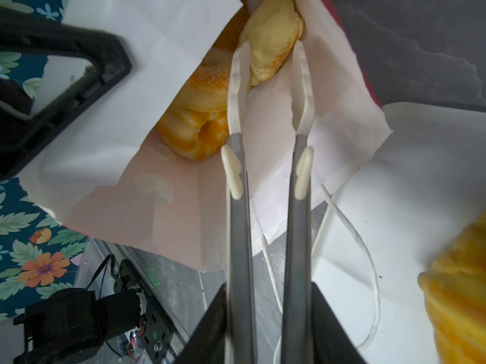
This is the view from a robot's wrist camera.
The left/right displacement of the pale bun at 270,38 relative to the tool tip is 4 millimeters to the right.
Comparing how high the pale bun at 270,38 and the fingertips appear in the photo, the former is higher.
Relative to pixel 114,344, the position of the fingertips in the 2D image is higher.
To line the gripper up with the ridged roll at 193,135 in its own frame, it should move 80 millimeters to the left and 24 millimeters up.
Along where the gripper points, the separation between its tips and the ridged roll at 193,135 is 161 millimeters.
